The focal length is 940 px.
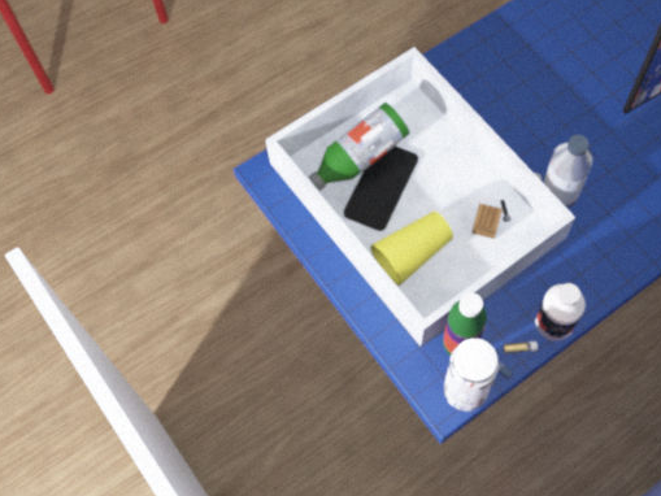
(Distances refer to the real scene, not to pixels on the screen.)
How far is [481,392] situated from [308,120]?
1.711 feet

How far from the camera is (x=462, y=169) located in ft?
5.070

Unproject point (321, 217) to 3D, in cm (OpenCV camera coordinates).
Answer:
(-1.4, -4.8, 148.6)

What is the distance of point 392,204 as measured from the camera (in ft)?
4.967

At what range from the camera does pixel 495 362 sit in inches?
49.32

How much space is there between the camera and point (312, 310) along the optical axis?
236.3cm

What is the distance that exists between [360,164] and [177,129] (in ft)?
3.968

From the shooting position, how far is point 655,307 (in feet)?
7.637

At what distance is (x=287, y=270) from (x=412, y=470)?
1.943ft

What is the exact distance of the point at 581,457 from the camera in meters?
2.182

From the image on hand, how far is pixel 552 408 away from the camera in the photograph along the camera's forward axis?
7.326ft

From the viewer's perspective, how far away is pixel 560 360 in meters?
2.281

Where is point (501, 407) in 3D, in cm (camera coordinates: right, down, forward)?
(41.2, 38.3, 224.0)

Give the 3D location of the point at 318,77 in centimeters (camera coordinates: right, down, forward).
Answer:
(-3.3, -48.2, 265.3)

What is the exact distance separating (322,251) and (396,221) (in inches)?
5.07

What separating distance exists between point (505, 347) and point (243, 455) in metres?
0.998

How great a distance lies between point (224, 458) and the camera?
7.285 feet
